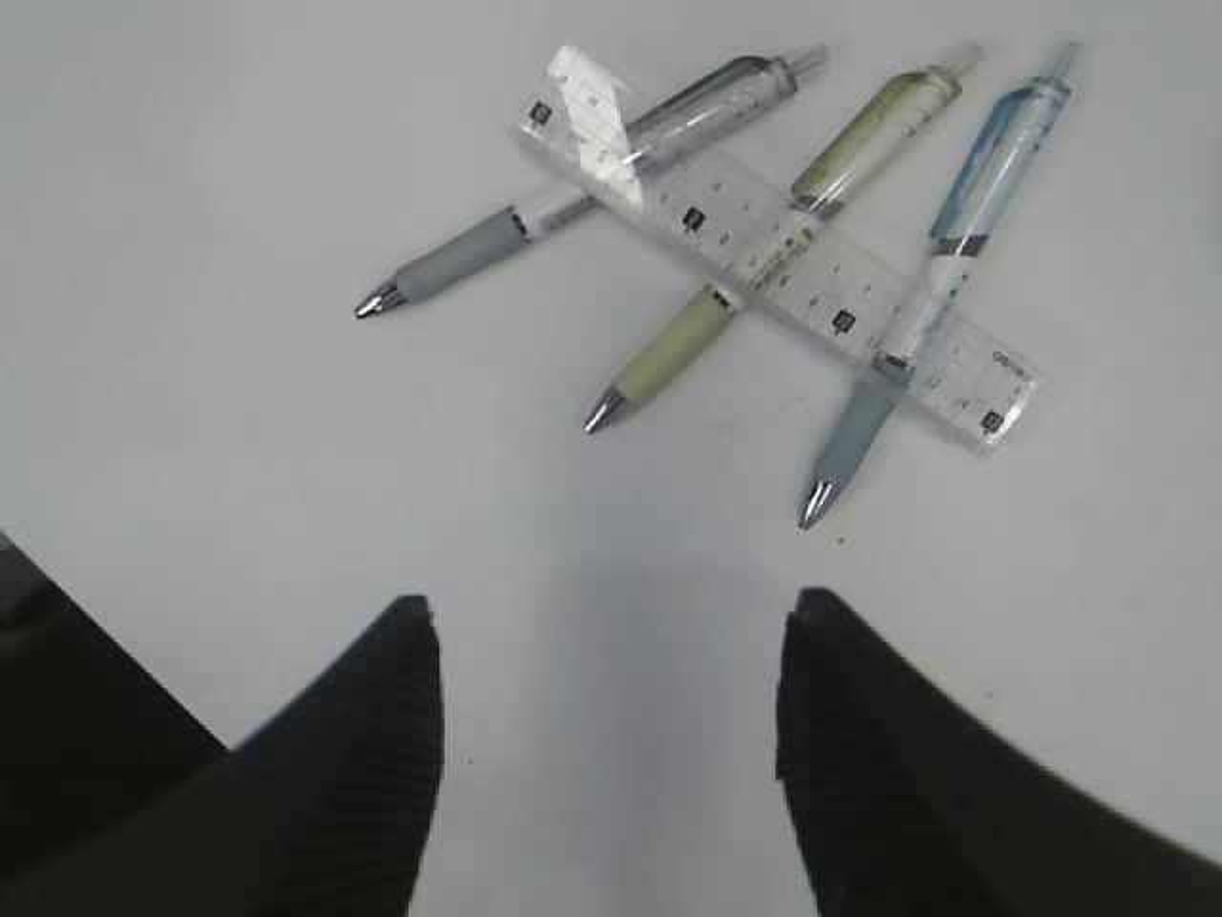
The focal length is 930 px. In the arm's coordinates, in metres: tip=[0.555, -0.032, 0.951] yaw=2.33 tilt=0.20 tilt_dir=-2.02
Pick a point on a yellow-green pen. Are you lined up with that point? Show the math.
Yellow-green pen: pixel (673, 341)
Where the gripper would land: (635, 385)
Gap right in the picture ≈ 0.011 m
Gap up in the picture ≈ 0.013 m
Picture right, in the arm's axes = (cos(yaw), sin(yaw)) = (cos(2.33), sin(2.33)) = (-0.688, 0.725)
Picture up, in the arm's axes = (-sin(yaw), cos(yaw)) = (-0.725, -0.688)
Move = gap right × picture right + gap up × picture up = 0.011 × (-0.688, 0.725) + 0.013 × (-0.725, -0.688) = (-0.017, -0.001) m
Target = tip + move = (0.555, -0.032) + (-0.017, -0.001) = (0.538, -0.033) m
Length of the move = √((-0.017)² + (-0.001)²) = 0.017 m
Lined up (within 0.02 m)? 0.017 < 0.02, so yes
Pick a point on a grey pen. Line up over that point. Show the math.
Grey pen: pixel (501, 239)
Where the gripper would land: (635, 385)
Gap right in the picture ≈ -0.038 m
Gap up in the picture ≈ 0.041 m
Picture right, in the arm's axes = (cos(yaw), sin(yaw)) = (cos(2.33), sin(2.33)) = (-0.688, 0.725)
Picture up, in the arm's axes = (-sin(yaw), cos(yaw)) = (-0.725, -0.688)
Move = gap right × picture right + gap up × picture up = -0.038 × (-0.688, 0.725) + 0.041 × (-0.725, -0.688) = (-0.004, -0.056) m
Target = tip + move = (0.555, -0.032) + (-0.004, -0.056) = (0.551, -0.088) m
Length of the move = √((-0.004)² + (-0.056)²) = 0.056 m
Lined up to begin with (within 0.02 m)? 0.056 ≥ 0.02, so no
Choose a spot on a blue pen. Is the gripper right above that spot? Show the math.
Blue pen: pixel (863, 411)
Where the gripper would land: (635, 385)
Gap right in the picture ≈ 0.065 m
Gap up in the picture ≈ -0.007 m
Picture right, in the arm's axes = (cos(yaw), sin(yaw)) = (cos(2.33), sin(2.33)) = (-0.688, 0.725)
Picture up, in the arm's axes = (-sin(yaw), cos(yaw)) = (-0.725, -0.688)
Move = gap right × picture right + gap up × picture up = 0.065 × (-0.688, 0.725) + (-0.007) × (-0.725, -0.688) = (-0.040, 0.052) m
Target = tip + move = (0.555, -0.032) + (-0.040, 0.052) = (0.515, 0.020) m
Length of the move = √((-0.040)² + 0.052²) = 0.066 m
Lined up (within 0.02 m)? 0.066 ≥ 0.02, so no
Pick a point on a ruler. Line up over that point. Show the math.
Ruler: pixel (835, 302)
Where the gripper would land: (635, 385)
Gap right in the picture ≈ 0.056 m
Gap up in the picture ≈ 0.024 m
Picture right, in the arm's axes = (cos(yaw), sin(yaw)) = (cos(2.33), sin(2.33)) = (-0.688, 0.725)
Picture up, in the arm's axes = (-sin(yaw), cos(yaw)) = (-0.725, -0.688)
Move = gap right × picture right + gap up × picture up = 0.056 × (-0.688, 0.725) + 0.024 × (-0.725, -0.688) = (-0.056, 0.024) m
Target = tip + move = (0.555, -0.032) + (-0.056, 0.024) = (0.499, -0.008) m
Length of the move = √((-0.056)² + 0.024²) = 0.061 m
Lined up to begin with (within 0.02 m)? 0.061 ≥ 0.02, so no
